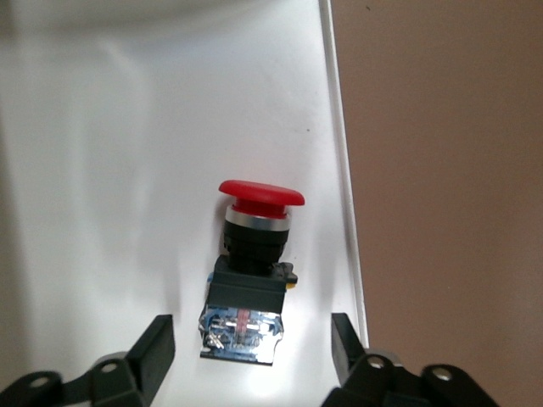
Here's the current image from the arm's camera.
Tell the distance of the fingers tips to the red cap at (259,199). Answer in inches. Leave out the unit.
2.6
